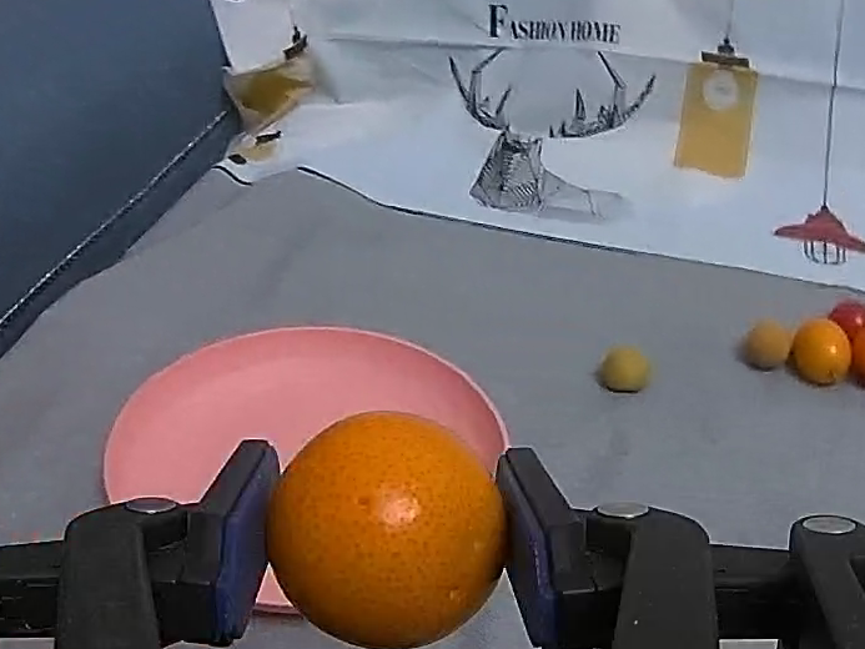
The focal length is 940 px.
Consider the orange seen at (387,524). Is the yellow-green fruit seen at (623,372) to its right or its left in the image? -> Right.
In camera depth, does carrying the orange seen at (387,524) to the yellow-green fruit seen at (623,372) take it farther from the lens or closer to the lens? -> Farther.
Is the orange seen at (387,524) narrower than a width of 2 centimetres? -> No.
